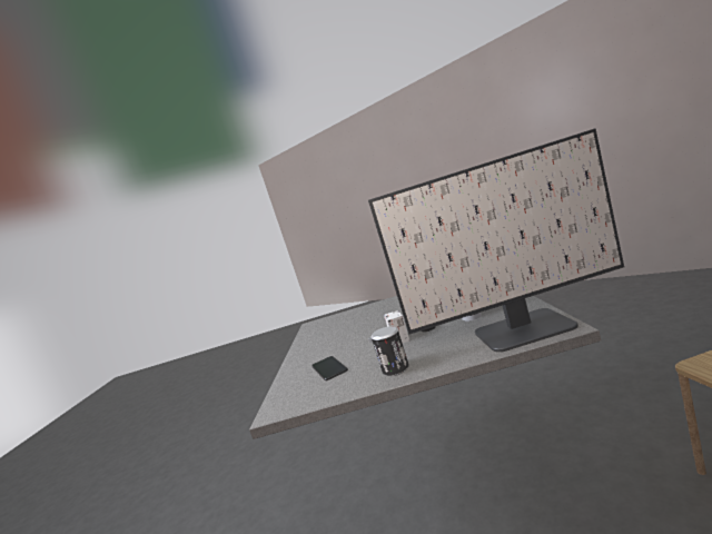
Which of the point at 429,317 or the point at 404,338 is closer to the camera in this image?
the point at 429,317

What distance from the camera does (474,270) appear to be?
0.982 metres

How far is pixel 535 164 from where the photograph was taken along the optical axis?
94.9cm

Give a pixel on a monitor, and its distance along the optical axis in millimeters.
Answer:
[501, 239], 973 millimeters

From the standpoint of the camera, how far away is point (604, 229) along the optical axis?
979 millimetres

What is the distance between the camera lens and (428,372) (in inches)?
37.42

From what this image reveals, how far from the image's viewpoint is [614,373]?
89.34 inches

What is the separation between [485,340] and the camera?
3.277 feet

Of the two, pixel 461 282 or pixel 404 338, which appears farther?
pixel 404 338

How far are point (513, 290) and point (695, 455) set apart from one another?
4.030 feet

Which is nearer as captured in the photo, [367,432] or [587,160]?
[587,160]

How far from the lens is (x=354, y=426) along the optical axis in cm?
256.9

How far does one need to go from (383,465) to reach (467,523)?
59.7cm

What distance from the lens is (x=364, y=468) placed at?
2.128 meters

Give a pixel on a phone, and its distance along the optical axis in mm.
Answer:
(329, 368), 1143 mm

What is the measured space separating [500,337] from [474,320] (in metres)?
0.190

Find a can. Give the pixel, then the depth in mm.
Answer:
(389, 350), 972 mm

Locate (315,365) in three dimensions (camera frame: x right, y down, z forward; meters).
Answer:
(-0.127, 0.308, 1.205)

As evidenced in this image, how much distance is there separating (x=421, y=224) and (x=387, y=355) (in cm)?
34.1

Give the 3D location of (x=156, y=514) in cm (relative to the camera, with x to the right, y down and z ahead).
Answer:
(-119.5, 148.1, 230.3)
